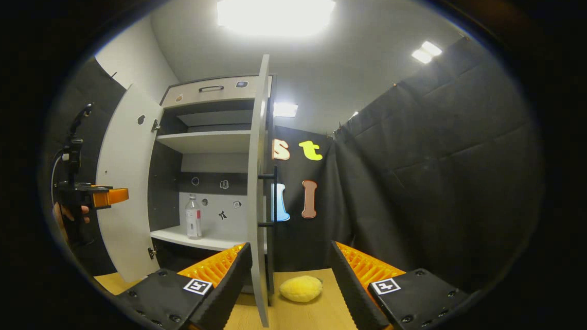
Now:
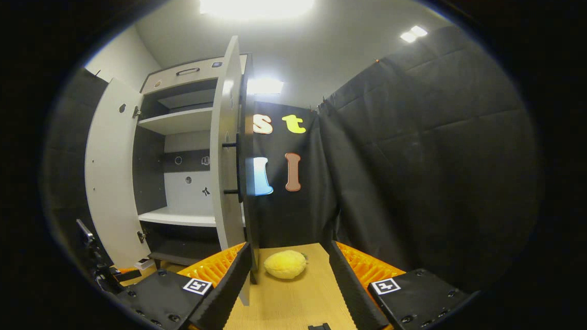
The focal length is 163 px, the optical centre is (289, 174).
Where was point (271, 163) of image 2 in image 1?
[289, 190]
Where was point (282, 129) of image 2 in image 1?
[299, 155]
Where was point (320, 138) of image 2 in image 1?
[336, 165]
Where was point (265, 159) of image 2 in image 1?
[283, 186]
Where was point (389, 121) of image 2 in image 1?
[407, 149]
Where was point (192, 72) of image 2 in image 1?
[216, 90]
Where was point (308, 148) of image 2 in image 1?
[324, 175]
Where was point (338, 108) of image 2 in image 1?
[355, 134]
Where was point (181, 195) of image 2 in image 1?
[195, 217]
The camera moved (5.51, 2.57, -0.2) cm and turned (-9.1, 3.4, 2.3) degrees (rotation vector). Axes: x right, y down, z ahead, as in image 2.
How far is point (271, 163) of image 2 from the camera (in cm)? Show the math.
Match in image 1: (289, 190)
Lens distortion: small
Corrected for the turn = (289, 190) rotated by (9.1, -3.4, -2.3) degrees = (279, 164)
Parallax in x = 279 − 271 = 8 px, too small to triangulate
Depth ≈ 114.0 cm
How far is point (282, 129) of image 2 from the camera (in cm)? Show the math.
Match in image 1: (299, 155)
Lens distortion: too large to triangulate
Depth ≈ 128.1 cm
